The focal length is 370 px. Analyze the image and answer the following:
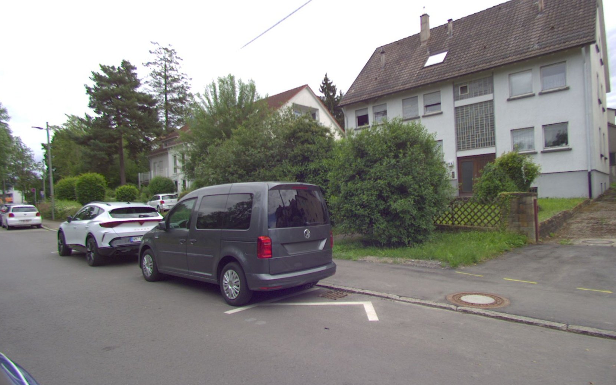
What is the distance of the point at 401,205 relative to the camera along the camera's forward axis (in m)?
8.90

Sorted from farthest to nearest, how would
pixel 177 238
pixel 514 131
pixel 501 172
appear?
pixel 514 131 > pixel 501 172 > pixel 177 238

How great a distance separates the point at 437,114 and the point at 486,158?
3738mm

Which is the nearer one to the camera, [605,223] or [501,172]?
[605,223]

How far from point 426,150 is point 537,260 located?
3.55 m

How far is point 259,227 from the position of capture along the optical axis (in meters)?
4.99

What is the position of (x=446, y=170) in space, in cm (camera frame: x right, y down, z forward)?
(364, -57, 964)

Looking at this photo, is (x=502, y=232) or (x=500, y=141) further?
(x=500, y=141)

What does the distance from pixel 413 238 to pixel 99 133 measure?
40.2m

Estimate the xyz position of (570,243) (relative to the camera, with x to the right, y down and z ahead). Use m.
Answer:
(6.40, 1.20, 8.83)

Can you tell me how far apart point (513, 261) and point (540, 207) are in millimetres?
3462

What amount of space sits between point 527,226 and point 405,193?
358 centimetres

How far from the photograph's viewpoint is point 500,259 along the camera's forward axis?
24.3 feet

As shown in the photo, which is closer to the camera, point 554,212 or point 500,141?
point 554,212

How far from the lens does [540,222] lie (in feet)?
31.6

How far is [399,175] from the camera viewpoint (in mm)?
9127

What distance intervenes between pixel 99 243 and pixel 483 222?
1010cm

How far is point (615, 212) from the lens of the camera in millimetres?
12094

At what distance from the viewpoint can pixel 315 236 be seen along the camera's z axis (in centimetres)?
555

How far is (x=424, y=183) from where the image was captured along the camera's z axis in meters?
9.41

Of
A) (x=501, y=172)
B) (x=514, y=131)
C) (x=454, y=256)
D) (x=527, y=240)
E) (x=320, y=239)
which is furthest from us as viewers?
(x=514, y=131)

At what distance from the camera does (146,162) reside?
57.3m

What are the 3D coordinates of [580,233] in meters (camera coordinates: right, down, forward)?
(7.56, 1.12, 10.06)
